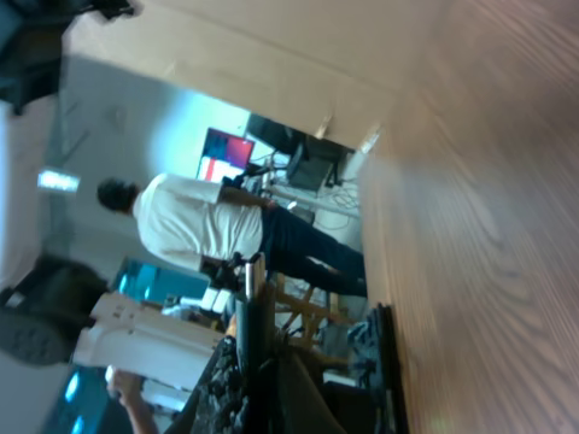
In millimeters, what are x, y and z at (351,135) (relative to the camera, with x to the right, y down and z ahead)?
(136, -180, 874)

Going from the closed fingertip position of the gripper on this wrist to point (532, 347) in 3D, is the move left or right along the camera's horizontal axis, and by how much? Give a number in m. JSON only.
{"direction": "right", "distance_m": 0.192}

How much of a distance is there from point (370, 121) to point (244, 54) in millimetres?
298

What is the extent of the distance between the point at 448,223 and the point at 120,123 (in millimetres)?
3630

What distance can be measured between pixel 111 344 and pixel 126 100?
11.549 ft

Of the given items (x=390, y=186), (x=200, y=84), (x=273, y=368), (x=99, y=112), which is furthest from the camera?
(x=99, y=112)

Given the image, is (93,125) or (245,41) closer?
(245,41)

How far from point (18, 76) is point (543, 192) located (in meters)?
0.421

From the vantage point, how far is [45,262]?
1.253ft

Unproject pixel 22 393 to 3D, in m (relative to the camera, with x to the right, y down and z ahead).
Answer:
(-2.521, 1.670, 3.526)

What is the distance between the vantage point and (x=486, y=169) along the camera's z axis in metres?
0.425

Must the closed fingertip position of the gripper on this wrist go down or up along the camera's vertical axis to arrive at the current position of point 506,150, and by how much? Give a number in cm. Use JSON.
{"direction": "up", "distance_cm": 10.2}

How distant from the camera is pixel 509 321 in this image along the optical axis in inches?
13.24

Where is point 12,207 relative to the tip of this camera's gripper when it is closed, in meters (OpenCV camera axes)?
(-0.222, -0.042, 0.213)

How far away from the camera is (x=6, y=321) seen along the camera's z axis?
325mm

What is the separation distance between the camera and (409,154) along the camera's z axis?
2.016 ft

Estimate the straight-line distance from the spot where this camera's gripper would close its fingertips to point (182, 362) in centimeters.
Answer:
32.5

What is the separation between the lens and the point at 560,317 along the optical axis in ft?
0.972

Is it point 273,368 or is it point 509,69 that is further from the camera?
point 509,69

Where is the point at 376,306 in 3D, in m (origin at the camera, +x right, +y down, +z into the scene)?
(0.120, 0.124, 0.547)

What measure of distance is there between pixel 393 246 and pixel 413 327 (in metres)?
0.140

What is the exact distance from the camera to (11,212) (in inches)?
12.14

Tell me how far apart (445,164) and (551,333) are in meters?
0.257

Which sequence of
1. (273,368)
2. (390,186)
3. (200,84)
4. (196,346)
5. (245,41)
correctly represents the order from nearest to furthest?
(273,368) < (196,346) < (390,186) < (245,41) < (200,84)

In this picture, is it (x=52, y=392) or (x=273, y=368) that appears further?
(x=52, y=392)

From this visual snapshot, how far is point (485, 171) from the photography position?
42.6 centimetres

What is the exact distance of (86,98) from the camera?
3.375 m
